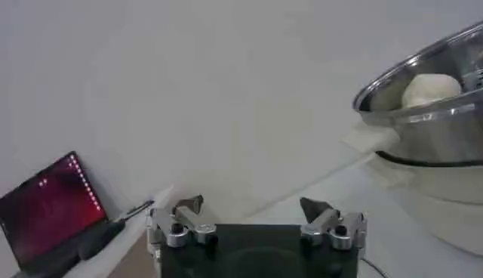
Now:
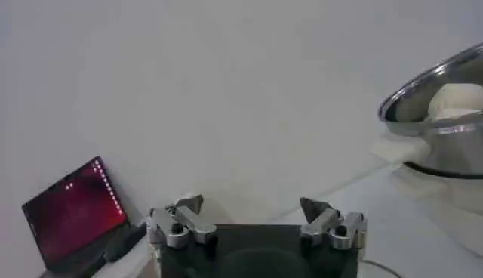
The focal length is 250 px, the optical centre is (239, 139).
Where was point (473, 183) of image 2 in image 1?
[439, 172]
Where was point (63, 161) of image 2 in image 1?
[36, 156]
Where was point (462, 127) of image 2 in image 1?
[430, 115]
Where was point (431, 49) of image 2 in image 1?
[408, 41]
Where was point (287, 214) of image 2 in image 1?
[268, 207]
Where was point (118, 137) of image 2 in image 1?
[94, 130]
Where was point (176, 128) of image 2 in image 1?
[155, 121]
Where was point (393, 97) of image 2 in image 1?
[368, 88]
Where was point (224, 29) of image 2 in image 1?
[202, 18]
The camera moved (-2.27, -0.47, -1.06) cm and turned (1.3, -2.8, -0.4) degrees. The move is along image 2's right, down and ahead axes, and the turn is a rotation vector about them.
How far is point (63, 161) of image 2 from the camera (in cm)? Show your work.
Same point in image 1: (36, 156)
Lens distortion: small
With the camera's turn undone = (36, 156) rotated by (-1.3, 2.8, 0.4) degrees = (55, 160)
Shift in x = 55 − 63 = -8 px, too small to triangulate
Depth by eye ≈ 88.4 cm
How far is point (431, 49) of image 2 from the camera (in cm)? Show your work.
Same point in image 1: (408, 41)
Lens distortion: small
With the camera's turn undone = (408, 41) rotated by (-1.3, 2.8, 0.4) degrees = (426, 45)
Shift in x = 426 − 431 = -5 px, too small to triangulate
Depth by eye ≈ 59.2 cm
